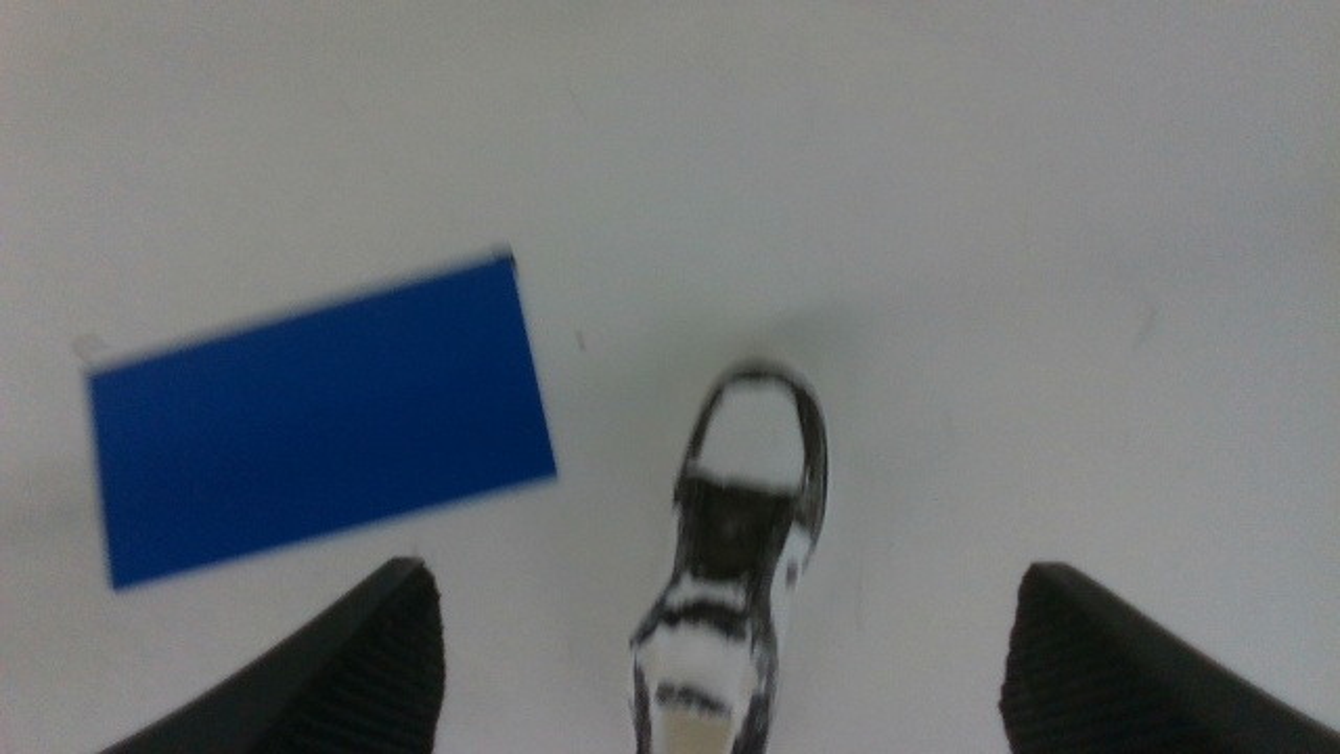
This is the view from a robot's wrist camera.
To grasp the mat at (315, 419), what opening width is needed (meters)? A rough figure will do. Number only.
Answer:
0.09
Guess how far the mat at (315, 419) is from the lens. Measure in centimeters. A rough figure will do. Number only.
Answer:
39
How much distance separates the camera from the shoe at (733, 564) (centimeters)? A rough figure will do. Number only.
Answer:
29
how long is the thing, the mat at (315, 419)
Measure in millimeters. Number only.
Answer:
191
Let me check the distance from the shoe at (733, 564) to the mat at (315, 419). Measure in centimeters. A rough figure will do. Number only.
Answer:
19
